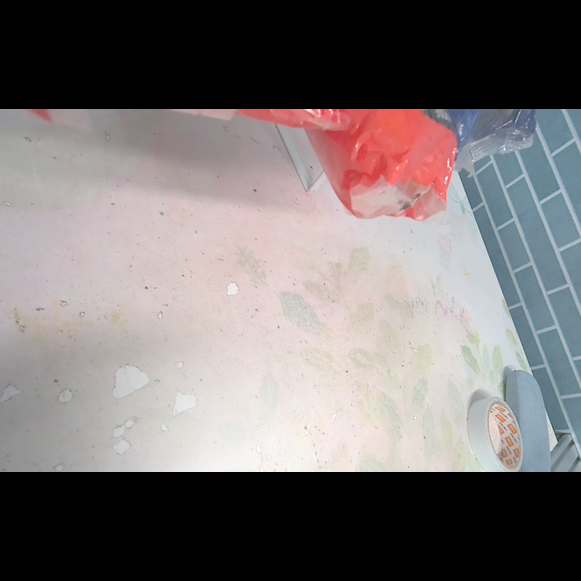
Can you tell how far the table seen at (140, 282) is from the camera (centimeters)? around 22.8 cm
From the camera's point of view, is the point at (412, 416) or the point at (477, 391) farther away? the point at (477, 391)
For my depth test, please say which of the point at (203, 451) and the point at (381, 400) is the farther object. the point at (381, 400)
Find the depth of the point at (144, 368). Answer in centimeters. around 20.7 cm
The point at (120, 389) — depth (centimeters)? around 19.7 cm
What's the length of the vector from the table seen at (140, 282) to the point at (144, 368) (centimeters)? around 5.6 cm
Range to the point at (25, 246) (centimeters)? around 20.6 cm
